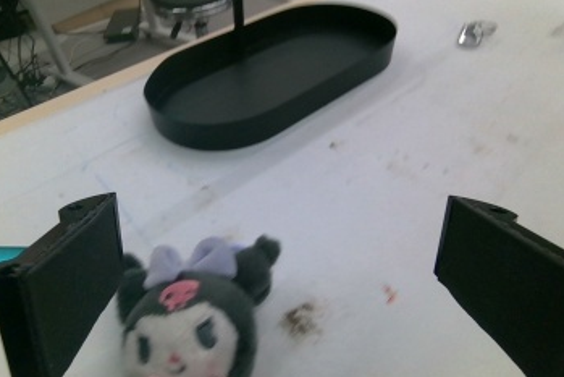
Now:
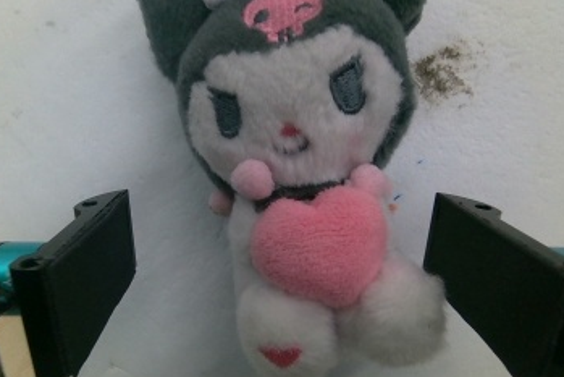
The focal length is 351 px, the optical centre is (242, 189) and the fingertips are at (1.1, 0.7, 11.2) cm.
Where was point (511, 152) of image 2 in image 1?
out of view
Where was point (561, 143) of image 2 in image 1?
[381, 368]
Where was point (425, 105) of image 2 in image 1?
[292, 342]
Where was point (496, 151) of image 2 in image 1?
[340, 374]
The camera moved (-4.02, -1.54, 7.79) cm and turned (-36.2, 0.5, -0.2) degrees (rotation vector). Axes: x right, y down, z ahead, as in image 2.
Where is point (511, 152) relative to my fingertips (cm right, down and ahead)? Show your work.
Match in image 1: out of view, so can't triangulate
Depth ≈ 12.1 cm
Right of the camera = (x - centre x) × depth / focal length = (511 - 242) × 12.1 / 351 = 9.3 cm
Down from the camera = (y - centre y) × depth / focal length = (152 - 189) × 12.1 / 351 = -1.3 cm
From the fingertips = (right, down, depth) - fingertips = (9.3, -1.3, 12.1) - (1.1, 0.7, 11.2) = (8.2, -2.0, 0.9) cm
If I closed now, would that point be between the fingertips? no
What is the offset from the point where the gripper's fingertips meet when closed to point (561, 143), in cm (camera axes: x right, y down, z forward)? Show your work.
Match in image 1: (381, 368)
Lens distortion: small
With the camera's turn undone = (381, 368) rotated by (36.2, -0.5, 0.2) degrees = (364, 133)
Shift in x = 364 - 561 = -197 px
Pixels from centre = 364 - 242 = 122 px
Depth = (focal length × move right - pixels from centre × move ahead) / shift = (351 × (-4.02) - 122 × 7.79) / (-197) = (-1411.02 - 950.38) / (-197) = -2361.4 / (-197) = 12.0 cm
Right of the camera = (x - centre x) × depth / focal length = (561 - 242) × 12.0 / 351 = 10.9 cm
Down from the camera = (y - centre y) × depth / focal length = (143 - 189) × 12.0 / 351 = -1.6 cm
From the fingertips = (right, down, depth) - fingertips = (10.9, -1.6, 12.0) - (1.1, 0.7, 11.2) = (9.8, -2.3, 0.8) cm
If I closed now, would that point be between the fingertips? no
